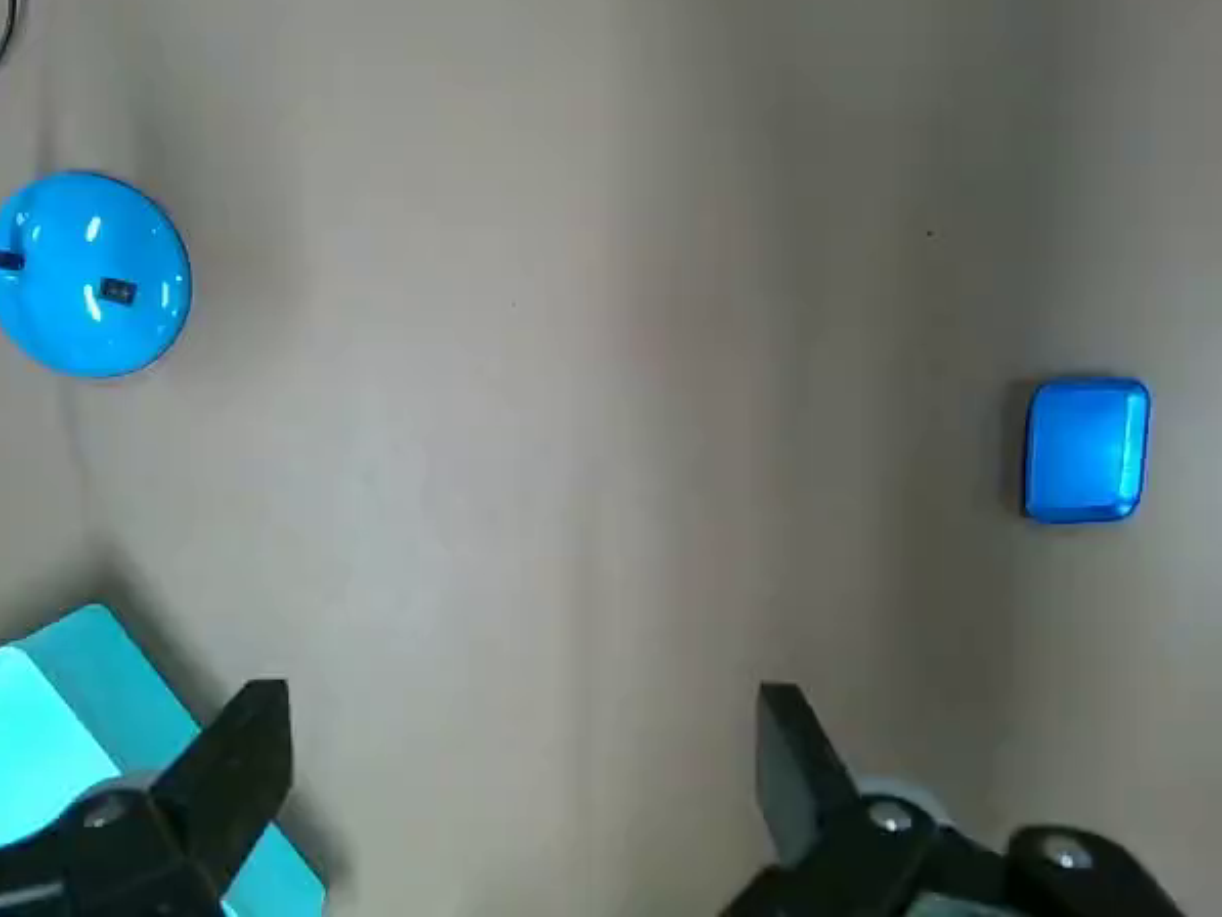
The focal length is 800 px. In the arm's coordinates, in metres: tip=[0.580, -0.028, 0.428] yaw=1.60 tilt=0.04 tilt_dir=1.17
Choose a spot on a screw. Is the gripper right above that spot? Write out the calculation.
Screw: at (1061, 850)
Going straight down, the gripper lands at: (546, 421)
Error right in the image ~ 0.061 m
Error up in the image ~ 0.013 m, ignoring height (the point only appears below the landing spot because of the viewpoint)
Image right, in the arm's axes = (cos(yaw), sin(yaw)) = (cos(1.60), sin(1.60)) = (-0.029, 1.000)
Image up, in the arm's axes = (-sin(yaw), cos(yaw)) = (-1.000, -0.029)
Move = error right * image right + error up * image up = 0.061 * (-0.029, 1.000) + 0.013 * (-1.000, -0.029) = (-0.015, 0.061) m
Target = tip + move = (0.580, -0.028) + (-0.015, 0.061) = (0.565, 0.033) m
Distance to move = sqrt((-0.015)**2 + 0.061**2) = 0.063 m
Lined up (within 0.02 m)? 0.063 >= 0.02, so no
